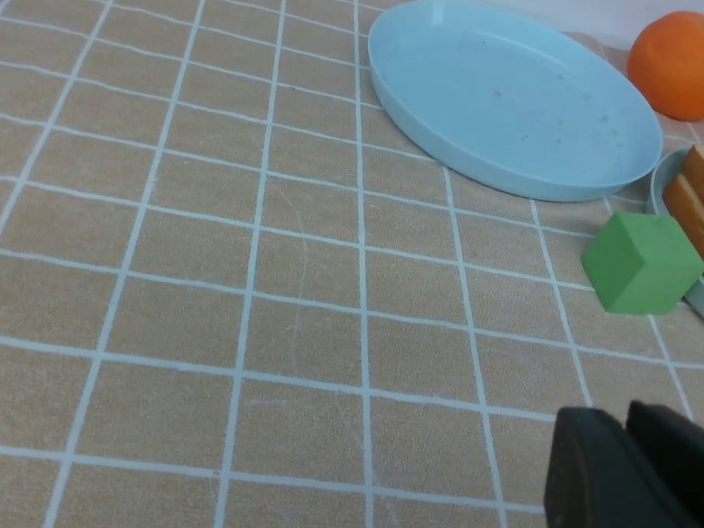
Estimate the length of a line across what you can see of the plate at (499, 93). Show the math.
Physical span ≈ 18.1 cm
Opposite edges: (368, 38), (652, 168)
Apparent span = sqrt((652 - 368)^2 + (168 - 38)^2) = 312 px
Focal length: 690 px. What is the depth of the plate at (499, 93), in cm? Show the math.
Distance from the camera = focal length * physical span / apparent span = 690 * 18.1 / 312 = 40.0 cm
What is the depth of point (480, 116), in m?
0.41
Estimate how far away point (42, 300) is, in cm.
24.8
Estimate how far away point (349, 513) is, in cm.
22.6
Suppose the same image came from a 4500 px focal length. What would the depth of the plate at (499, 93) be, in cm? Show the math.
Distance from the camera = focal length * physical span / apparent span = 4500 * 18.1 / 312 = 261.1 cm
